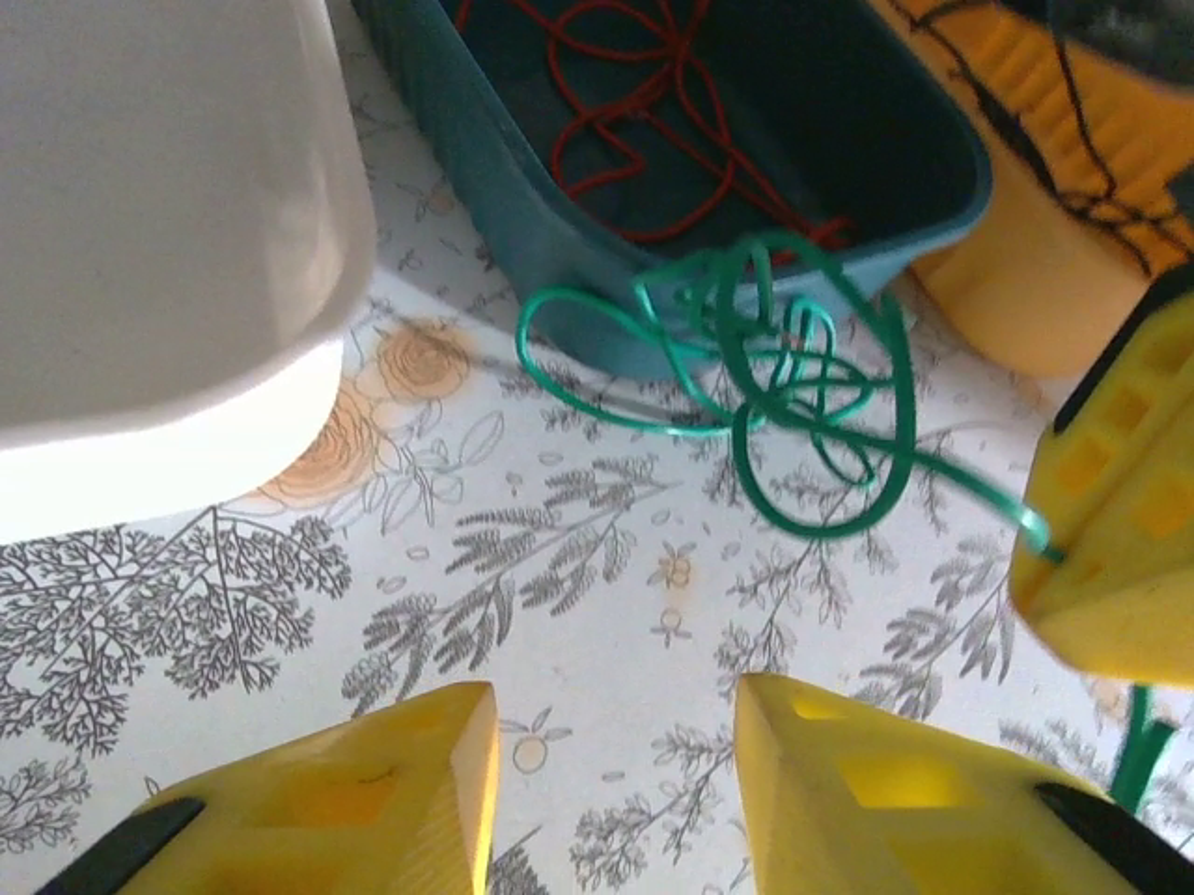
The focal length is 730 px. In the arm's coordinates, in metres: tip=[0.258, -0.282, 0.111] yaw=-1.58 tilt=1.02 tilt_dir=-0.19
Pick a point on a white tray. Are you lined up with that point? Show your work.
White tray: pixel (189, 213)
Spot straight below the gripper: (505, 793)
Offset right in the picture ~ -0.107 m
Offset up in the picture ~ 0.155 m
Picture right, in the arm's axes = (cos(yaw), sin(yaw)) = (cos(-1.58), sin(-1.58)) = (-0.009, -1.000)
Picture up, in the arm's axes = (-sin(yaw), cos(yaw)) = (1.000, -0.009)
Move = offset right * picture right + offset up * picture up = -0.107 * (-0.009, -1.000) + 0.155 * (1.000, -0.009) = (0.156, 0.106) m
New position = tip + move = (0.258, -0.282) + (0.156, 0.106) = (0.414, -0.176) m
Distance to move = sqrt(0.156**2 + 0.106**2) = 0.189 m
Lined up (within 0.02 m)? 0.189 >= 0.02, so no
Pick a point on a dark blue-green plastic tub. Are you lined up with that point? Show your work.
Dark blue-green plastic tub: pixel (851, 129)
Spot straight below the gripper: (505, 793)
Offset right in the picture ~ 0.109 m
Offset up in the picture ~ 0.225 m
Picture right, in the arm's axes = (cos(yaw), sin(yaw)) = (cos(-1.58), sin(-1.58)) = (-0.009, -1.000)
Picture up, in the arm's axes = (-sin(yaw), cos(yaw)) = (1.000, -0.009)
Move = offset right * picture right + offset up * picture up = 0.109 * (-0.009, -1.000) + 0.225 * (1.000, -0.009) = (0.224, -0.111) m
New position = tip + move = (0.258, -0.282) + (0.224, -0.111) = (0.482, -0.393) m
Distance to move = sqrt(0.224**2 + (-0.111)**2) = 0.250 m
Lined up (within 0.02 m)? 0.250 >= 0.02, so no
